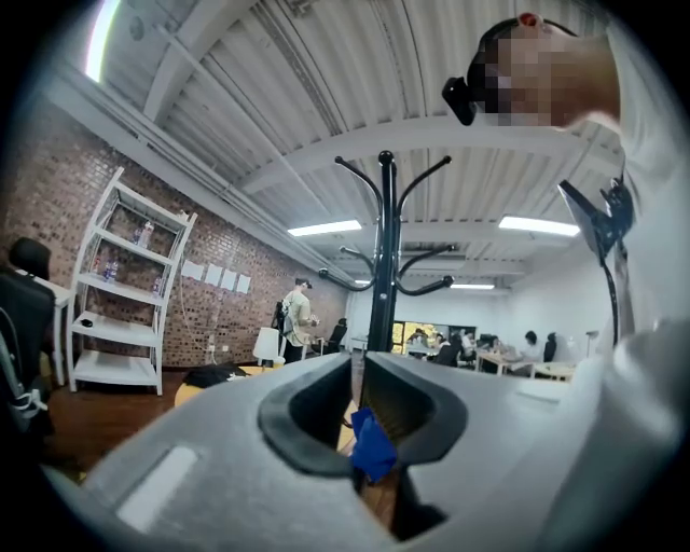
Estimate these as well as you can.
> Tell me how far it is between pixel (x=447, y=266) and pixel (x=278, y=245). Measure in feet. Use a full sentence.
The distance separating pixel (x=447, y=266) and pixel (x=278, y=245) is roughly 12 feet.
> Tell me how far it is between pixel (x=418, y=159) and pixel (x=378, y=334). Measure in feet. Use a full sentence.
The distance separating pixel (x=418, y=159) and pixel (x=378, y=334) is roughly 6 feet.
> Tell me how far it is between pixel (x=438, y=223) and pixel (x=442, y=360). Measure in feet. Use a full sentence.
The distance separating pixel (x=438, y=223) and pixel (x=442, y=360) is roughly 7 feet.
> Is the camera closer to pixel (x=378, y=334) than to pixel (x=278, y=245)?
yes
> Along the viewing direction, how far away is pixel (x=418, y=159)? Measure in feet. Use a full sentence.
From the lens, pixel (x=418, y=159) is about 5 feet away.
> Is pixel (x=447, y=266) located more distant from the camera compared to pixel (x=438, y=223)?
yes
> Pixel (x=366, y=325) or pixel (x=442, y=360): which one is nearer the camera? Use a full sentence.
Between pixel (x=366, y=325) and pixel (x=442, y=360), the one closer to the camera is pixel (x=442, y=360).
